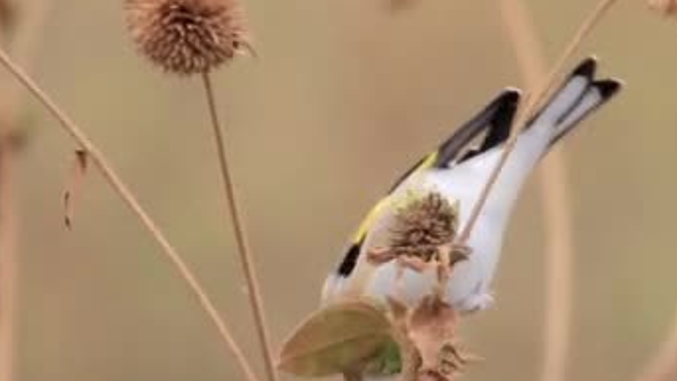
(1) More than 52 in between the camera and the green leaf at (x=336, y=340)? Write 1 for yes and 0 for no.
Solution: 0
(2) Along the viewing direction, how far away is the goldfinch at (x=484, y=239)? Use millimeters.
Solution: 716 mm.
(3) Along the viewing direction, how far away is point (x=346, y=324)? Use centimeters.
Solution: 68.2 cm.
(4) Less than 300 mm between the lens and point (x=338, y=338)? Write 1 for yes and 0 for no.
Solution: 0
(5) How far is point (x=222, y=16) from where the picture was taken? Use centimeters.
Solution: 66.2 cm.
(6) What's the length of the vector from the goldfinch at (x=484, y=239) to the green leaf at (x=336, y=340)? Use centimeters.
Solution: 5.7 cm.
